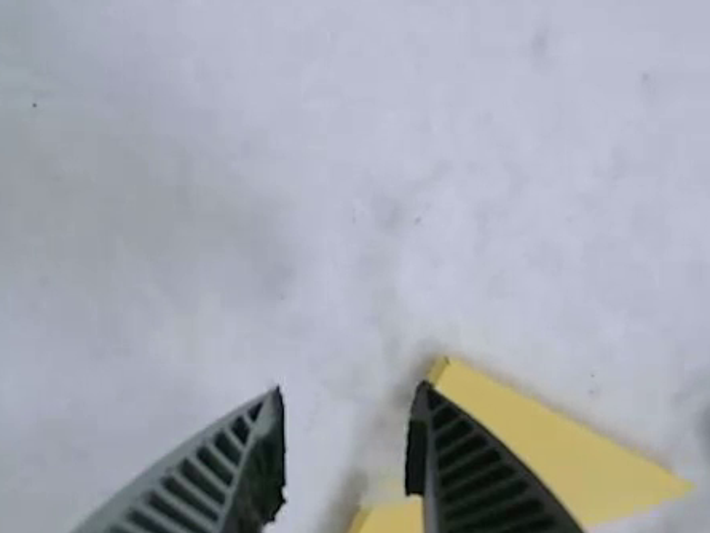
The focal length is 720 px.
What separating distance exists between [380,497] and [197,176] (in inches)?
3.46

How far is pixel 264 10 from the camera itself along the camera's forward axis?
0.170 m

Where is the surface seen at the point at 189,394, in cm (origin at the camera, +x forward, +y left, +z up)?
(16.8, 3.9, -3.0)

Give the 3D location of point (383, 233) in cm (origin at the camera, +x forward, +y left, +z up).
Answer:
(17.2, -0.7, 0.8)

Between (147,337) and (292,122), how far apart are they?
0.201ft

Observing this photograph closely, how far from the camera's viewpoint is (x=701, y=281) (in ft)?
0.585

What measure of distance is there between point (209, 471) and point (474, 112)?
0.108m

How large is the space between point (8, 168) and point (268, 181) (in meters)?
0.060

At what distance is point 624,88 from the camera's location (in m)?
0.178

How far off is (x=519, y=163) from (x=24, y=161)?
116 millimetres

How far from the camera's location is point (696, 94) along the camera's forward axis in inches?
7.04

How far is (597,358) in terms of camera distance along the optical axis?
0.176 m

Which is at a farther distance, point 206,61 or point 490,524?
point 206,61

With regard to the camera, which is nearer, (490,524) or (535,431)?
(490,524)

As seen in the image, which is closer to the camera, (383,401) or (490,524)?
(490,524)

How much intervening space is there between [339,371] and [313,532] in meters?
0.039

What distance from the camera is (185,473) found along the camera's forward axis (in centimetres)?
10.4

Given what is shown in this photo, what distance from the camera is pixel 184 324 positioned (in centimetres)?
16.8

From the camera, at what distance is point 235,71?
0.170 m

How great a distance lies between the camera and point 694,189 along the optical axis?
0.179 meters

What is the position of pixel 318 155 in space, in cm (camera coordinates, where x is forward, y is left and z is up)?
(17.1, 0.9, 2.6)
